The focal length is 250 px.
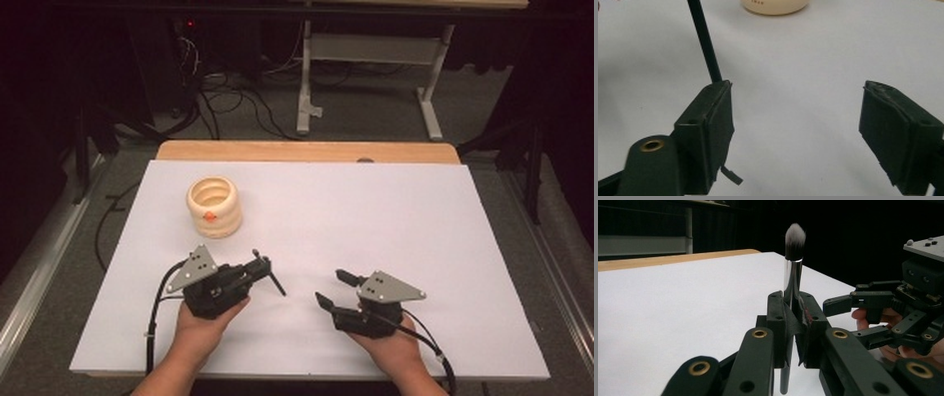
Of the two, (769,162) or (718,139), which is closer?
(718,139)

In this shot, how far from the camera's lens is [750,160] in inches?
6.38

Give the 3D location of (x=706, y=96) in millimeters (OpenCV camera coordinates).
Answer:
(-23, -1, 89)

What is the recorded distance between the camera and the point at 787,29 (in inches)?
11.68

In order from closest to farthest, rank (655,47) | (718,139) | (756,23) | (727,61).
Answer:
1. (718,139)
2. (727,61)
3. (655,47)
4. (756,23)

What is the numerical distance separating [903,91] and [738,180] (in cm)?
15.5

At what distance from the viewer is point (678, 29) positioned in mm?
304

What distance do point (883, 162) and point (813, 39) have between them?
21.1 cm

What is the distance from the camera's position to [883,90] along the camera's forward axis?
0.094 meters

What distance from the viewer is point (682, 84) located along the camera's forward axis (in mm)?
224

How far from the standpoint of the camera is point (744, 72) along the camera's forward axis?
234mm

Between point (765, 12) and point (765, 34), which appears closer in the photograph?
point (765, 34)

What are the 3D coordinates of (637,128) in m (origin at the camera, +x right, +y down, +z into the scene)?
(-0.100, 0.023, 0.188)

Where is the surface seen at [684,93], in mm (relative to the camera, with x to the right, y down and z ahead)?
(-75, -3, 215)

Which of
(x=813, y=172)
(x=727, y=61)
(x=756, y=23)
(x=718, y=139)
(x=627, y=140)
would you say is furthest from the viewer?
(x=756, y=23)

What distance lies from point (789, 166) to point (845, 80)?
10.3 cm

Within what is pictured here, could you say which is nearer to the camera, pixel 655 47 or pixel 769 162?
pixel 769 162

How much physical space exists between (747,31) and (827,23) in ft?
0.330

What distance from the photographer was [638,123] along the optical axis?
19.1cm

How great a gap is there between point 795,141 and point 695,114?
10.7 cm

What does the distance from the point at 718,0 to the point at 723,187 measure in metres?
0.306

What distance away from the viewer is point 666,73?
237 millimetres

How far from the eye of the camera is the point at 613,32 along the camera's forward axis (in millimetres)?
305
